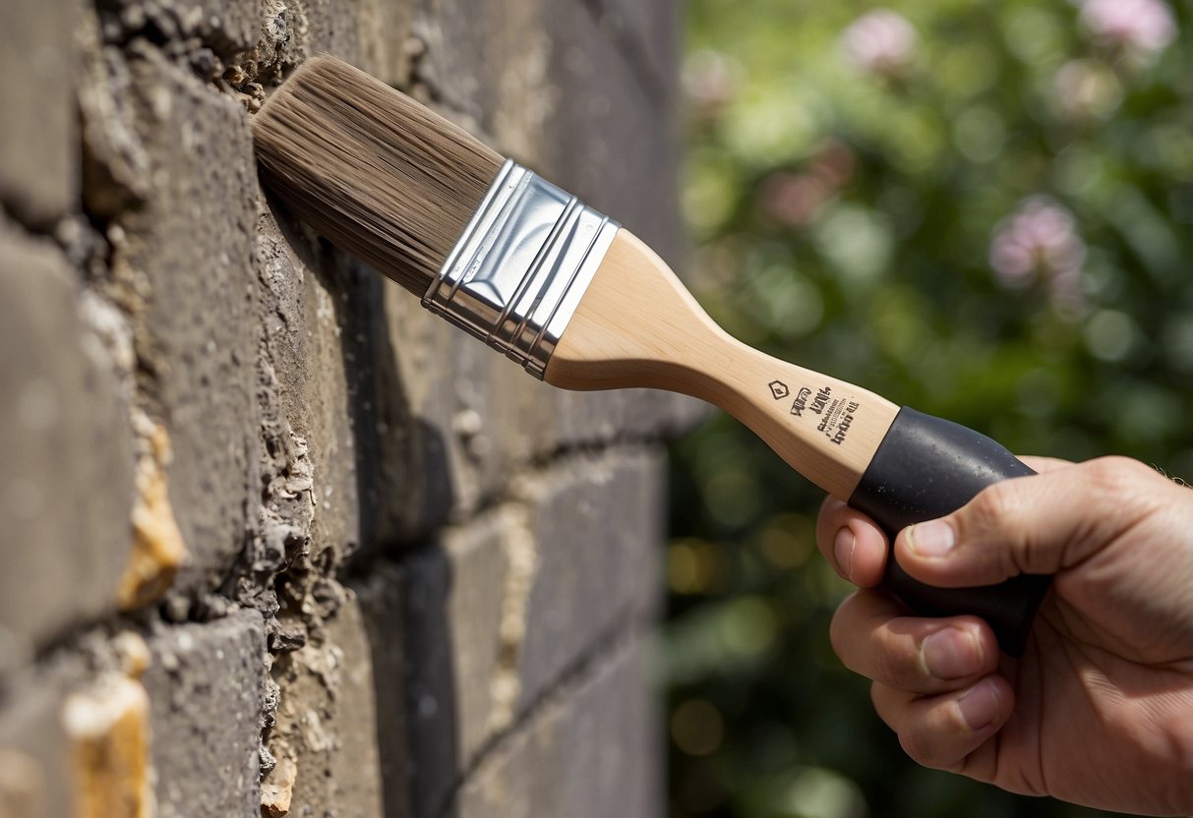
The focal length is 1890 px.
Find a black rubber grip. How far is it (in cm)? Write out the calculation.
Location: (938, 491)
Opposite edges: (900, 412), (1012, 655)
Span in pixels = √((1012 - 900)² + (655 - 412)²) = 268 px
True span ≈ 6.5 cm
Depth = focal length × true span / span in pixels = 1890 × 6.5 / 268 = 45.8 cm
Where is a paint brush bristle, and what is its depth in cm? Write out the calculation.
Location: (373, 169)
Opposite edges: (269, 98), (460, 231)
Span in pixels = √((460 - 269)² + (231 - 98)²) = 233 px
True span ≈ 5.6 cm
Depth = focal length × true span / span in pixels = 1890 × 5.6 / 233 = 45.4 cm
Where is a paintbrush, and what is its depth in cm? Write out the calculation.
Location: (605, 308)
Opposite edges: (265, 105), (1046, 582)
Span in pixels = √((1046 - 265)² + (582 - 105)²) = 915 px
True span ≈ 22.3 cm
Depth = focal length × true span / span in pixels = 1890 × 22.3 / 915 = 46.1 cm
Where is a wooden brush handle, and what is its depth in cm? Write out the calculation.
Location: (793, 420)
Opposite edges: (588, 287), (1046, 581)
Span in pixels = √((1046 - 588)² + (581 - 287)²) = 544 px
True span ≈ 13.4 cm
Depth = focal length × true span / span in pixels = 1890 × 13.4 / 544 = 46.6 cm
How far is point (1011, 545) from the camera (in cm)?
44.5
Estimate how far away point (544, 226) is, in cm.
46.2
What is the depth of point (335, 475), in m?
0.49
